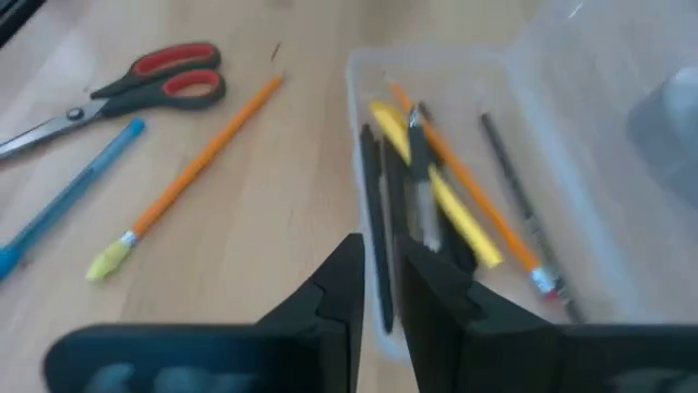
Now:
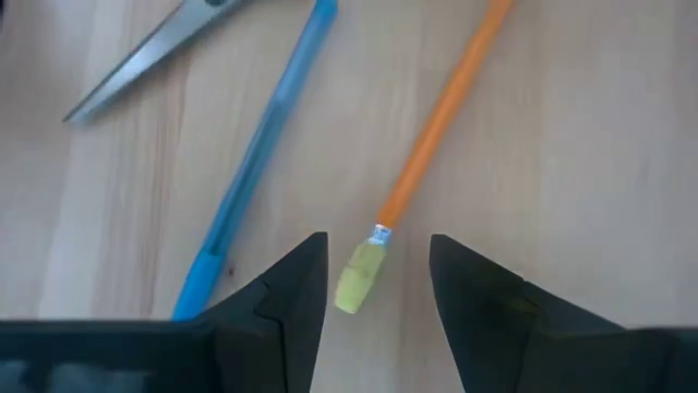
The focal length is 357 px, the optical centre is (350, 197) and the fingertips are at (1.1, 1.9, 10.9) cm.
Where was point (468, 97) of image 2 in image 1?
[206, 170]
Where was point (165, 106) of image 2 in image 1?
[20, 175]
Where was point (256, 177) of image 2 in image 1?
[65, 208]
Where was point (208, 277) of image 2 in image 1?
[4, 266]
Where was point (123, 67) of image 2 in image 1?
[7, 144]
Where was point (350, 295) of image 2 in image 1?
[97, 269]
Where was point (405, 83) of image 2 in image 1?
[172, 163]
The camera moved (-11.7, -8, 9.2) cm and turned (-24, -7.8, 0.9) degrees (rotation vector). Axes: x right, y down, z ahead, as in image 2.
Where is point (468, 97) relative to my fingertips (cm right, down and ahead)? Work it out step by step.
In image 1: (206, 170)
Lens distortion: small
With the camera's turn undone = (206, 170) rotated by (24, 7.8, -0.9) degrees = (244, 12)
Shift in x = 244 - 468 = -224 px
Pixels from centre = 244 - 350 = -106 px
Depth = (focal length × move right - pixels from centre × move ahead) / shift = (357 × (-11.7) - (-106) × 9.2) / (-224) = (-4176.9 - (-975.2)) / (-224) = -3201.7 / (-224) = 14.3 cm
Right of the camera = (x - centre x) × depth / focal length = (468 - 350) × 14.3 / 357 = 4.7 cm
Down from the camera = (y - centre y) × depth / focal length = (97 - 197) × 14.3 / 357 = -4.0 cm
From the fingertips = (right, down, depth) - fingertips = (4.7, -4.0, 14.3) - (1.1, 1.9, 10.9) = (3.6, -5.9, 3.4) cm
Between the fingers? no
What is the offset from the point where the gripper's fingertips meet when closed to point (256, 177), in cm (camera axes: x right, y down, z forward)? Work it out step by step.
In image 1: (65, 208)
Lens distortion: small
With the camera's turn undone = (65, 208) rotated by (24, 7.8, -0.9) degrees = (120, 62)
Shift in x = 120 - 256 = -136 px
Pixels from centre = 120 - 350 = -230 px
Depth = (focal length × move right - pixels from centre × move ahead) / shift = (357 × (-11.7) - (-230) × 9.2) / (-136) = (-4176.9 - (-2116)) / (-136) = -2060.9 / (-136) = 15.2 cm
Right of the camera = (x - centre x) × depth / focal length = (256 - 350) × 15.2 / 357 = -4.0 cm
Down from the camera = (y - centre y) × depth / focal length = (177 - 197) × 15.2 / 357 = -0.9 cm
From the fingertips = (right, down, depth) - fingertips = (-4.0, -0.9, 15.2) - (1.1, 1.9, 10.9) = (-5.1, -2.8, 4.3) cm
Between the fingers? no
